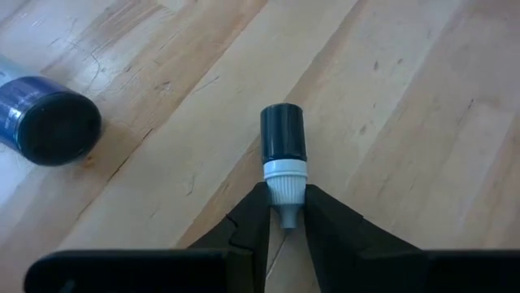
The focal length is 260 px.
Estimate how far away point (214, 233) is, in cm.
6.6
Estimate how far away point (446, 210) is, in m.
0.11
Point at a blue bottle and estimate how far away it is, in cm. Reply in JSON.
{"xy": [49, 118], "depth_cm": 10.7}
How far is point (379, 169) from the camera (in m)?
0.11
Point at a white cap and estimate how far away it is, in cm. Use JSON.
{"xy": [286, 188], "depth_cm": 9.9}
